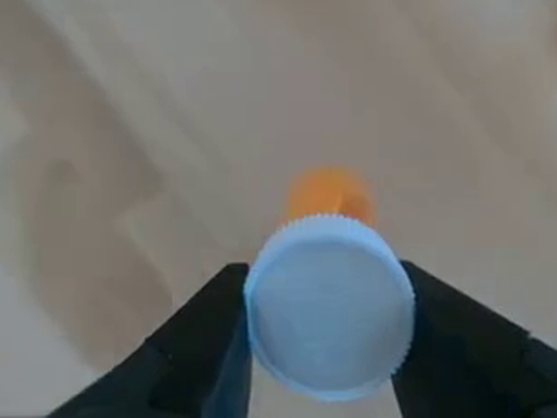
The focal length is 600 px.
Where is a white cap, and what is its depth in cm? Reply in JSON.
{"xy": [327, 286], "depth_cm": 8.3}
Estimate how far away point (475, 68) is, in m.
0.173
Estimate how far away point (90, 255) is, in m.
0.235
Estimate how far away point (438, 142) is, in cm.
17.6
